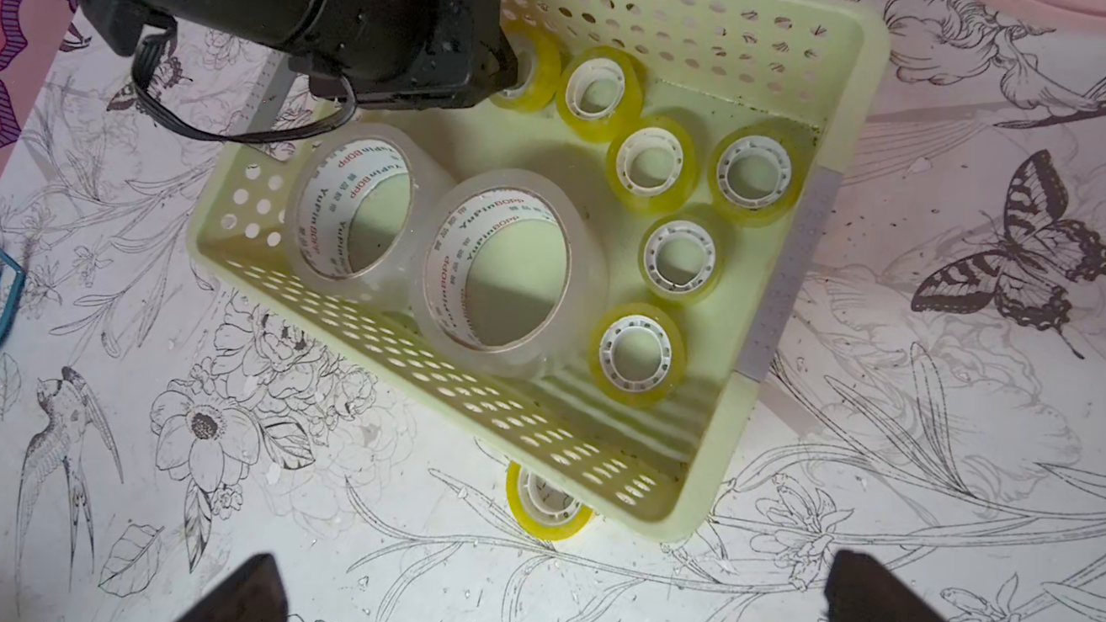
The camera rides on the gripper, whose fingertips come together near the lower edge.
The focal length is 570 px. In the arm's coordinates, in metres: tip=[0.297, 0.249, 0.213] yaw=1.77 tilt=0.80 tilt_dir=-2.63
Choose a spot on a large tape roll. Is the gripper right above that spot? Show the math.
Large tape roll: at (367, 155)
Going straight down, the gripper lands at: (659, 516)
Gap right in the picture ≈ -0.178 m
Gap up in the picture ≈ 0.182 m
Picture right, in the arm's axes = (cos(yaw), sin(yaw)) = (cos(1.77), sin(1.77)) = (-0.198, 0.980)
Picture up, in the arm's axes = (-sin(yaw), cos(yaw)) = (-0.980, -0.198)
Move = gap right × picture right + gap up × picture up = -0.178 × (-0.198, 0.980) + 0.182 × (-0.980, -0.198) = (-0.143, -0.210) m
Target = tip + move = (0.297, 0.249) + (-0.143, -0.210) = (0.154, 0.039) m
Distance to move = √((-0.143)² + (-0.210)²) = 0.254 m
Lined up (within 0.02 m)? 0.254 ≥ 0.02, so no
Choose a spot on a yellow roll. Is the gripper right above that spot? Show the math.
Yellow roll: at (603, 88)
Going straight down, the gripper lands at: (659, 516)
Gap right in the picture ≈ -0.036 m
Gap up in the picture ≈ 0.217 m
Picture right, in the arm's axes = (cos(yaw), sin(yaw)) = (cos(1.77), sin(1.77)) = (-0.198, 0.980)
Picture up, in the arm's axes = (-sin(yaw), cos(yaw)) = (-0.980, -0.198)
Move = gap right × picture right + gap up × picture up = -0.036 × (-0.198, 0.980) + 0.217 × (-0.980, -0.198) = (-0.206, -0.078) m
Target = tip + move = (0.297, 0.249) + (-0.206, -0.078) = (0.091, 0.171) m
Distance to move = √((-0.206)² + (-0.078)²) = 0.220 m
Lined up (within 0.02 m)? 0.220 ≥ 0.02, so no
